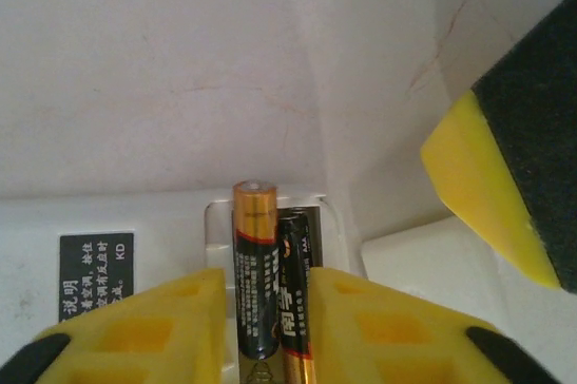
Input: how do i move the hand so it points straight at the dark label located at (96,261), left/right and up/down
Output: To center the dark label located at (96,261) on the tool axis, the gripper moves 4.0 cm to the left and 0.4 cm up.
